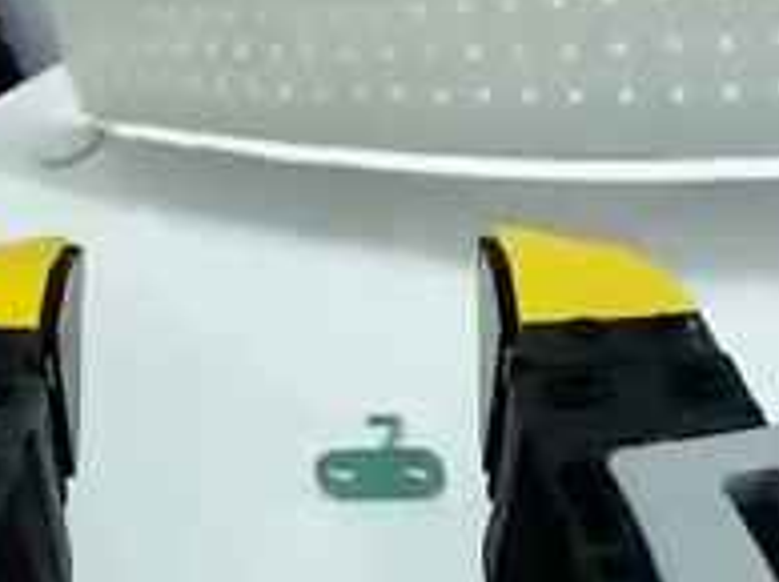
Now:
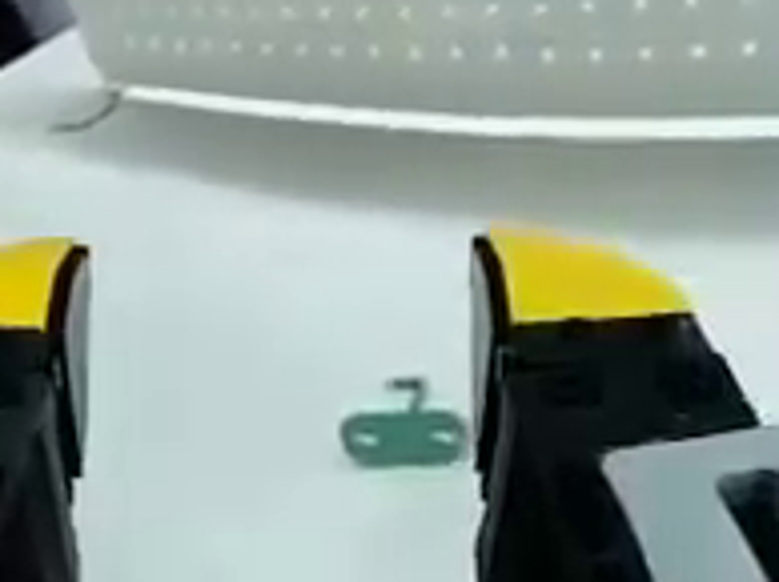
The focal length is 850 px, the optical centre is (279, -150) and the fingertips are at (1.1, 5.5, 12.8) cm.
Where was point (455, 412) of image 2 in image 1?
[434, 445]
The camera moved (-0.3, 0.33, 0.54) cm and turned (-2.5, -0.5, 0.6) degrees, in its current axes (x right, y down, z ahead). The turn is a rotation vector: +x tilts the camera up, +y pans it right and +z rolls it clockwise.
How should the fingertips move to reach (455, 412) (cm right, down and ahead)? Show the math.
Same point in image 1: (434, 445)
Lens distortion: too large to triangulate
Depth ≈ 22.6 cm
Right of the camera ≈ 5.7 cm
Down from the camera ≈ 18.1 cm
From the fingertips = (right, down, depth) − fingertips = (5.7, 18.1, 22.6) − (1.1, 5.5, 12.8) = (4.6, 12.6, 9.8) cm
Is that point where the fingertips would close? no
